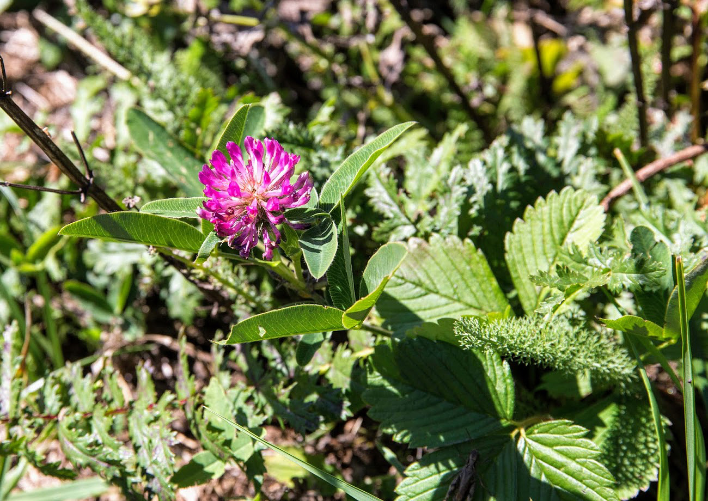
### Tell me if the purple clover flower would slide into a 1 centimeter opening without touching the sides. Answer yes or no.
No

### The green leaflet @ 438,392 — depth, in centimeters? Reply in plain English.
It's roughly 22.7 centimeters from the lens.

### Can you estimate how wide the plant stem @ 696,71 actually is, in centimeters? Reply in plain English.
My estimate is 0.3 centimeters.

